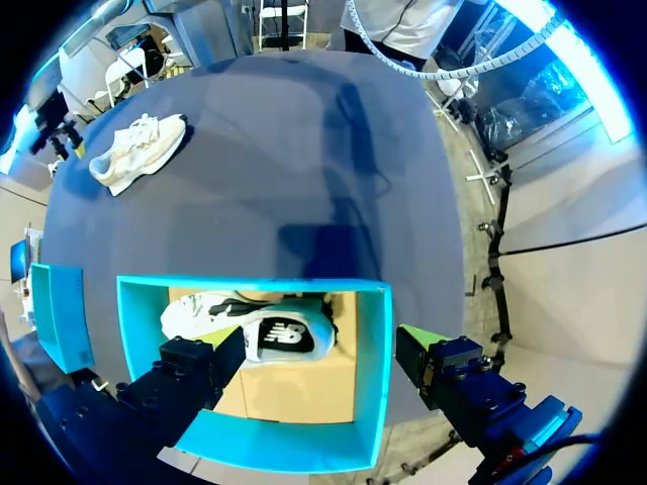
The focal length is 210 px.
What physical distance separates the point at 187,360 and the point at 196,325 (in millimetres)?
249

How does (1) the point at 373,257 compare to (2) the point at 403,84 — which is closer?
(1) the point at 373,257

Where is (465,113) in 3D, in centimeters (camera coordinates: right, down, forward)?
(125.0, -116.6, 127.4)

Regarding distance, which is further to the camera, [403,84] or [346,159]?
[403,84]

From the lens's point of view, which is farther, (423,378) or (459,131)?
(459,131)

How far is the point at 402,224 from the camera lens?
0.377m

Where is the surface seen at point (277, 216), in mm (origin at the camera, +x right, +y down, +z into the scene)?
(-78, -54, 366)

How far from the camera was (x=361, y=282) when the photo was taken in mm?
239

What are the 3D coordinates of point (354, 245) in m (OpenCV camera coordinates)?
(0.056, -0.004, 0.367)

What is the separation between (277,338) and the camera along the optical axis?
0.291 metres

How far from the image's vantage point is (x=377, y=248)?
14.52 inches

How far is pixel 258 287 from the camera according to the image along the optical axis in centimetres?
21.1

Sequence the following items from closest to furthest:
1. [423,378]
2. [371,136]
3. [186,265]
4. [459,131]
[423,378]
[186,265]
[371,136]
[459,131]

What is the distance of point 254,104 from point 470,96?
206.0cm

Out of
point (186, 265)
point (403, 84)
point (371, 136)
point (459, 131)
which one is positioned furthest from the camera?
point (459, 131)

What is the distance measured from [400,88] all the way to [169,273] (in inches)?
27.80

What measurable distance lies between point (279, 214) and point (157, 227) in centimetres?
27.2

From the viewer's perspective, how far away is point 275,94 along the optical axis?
1.318 ft

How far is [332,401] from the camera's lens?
12.74 inches

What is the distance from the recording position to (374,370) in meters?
0.242

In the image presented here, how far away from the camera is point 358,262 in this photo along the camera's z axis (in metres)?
0.364

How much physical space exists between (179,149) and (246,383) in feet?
1.693

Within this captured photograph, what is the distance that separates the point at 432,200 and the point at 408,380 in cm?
36.6
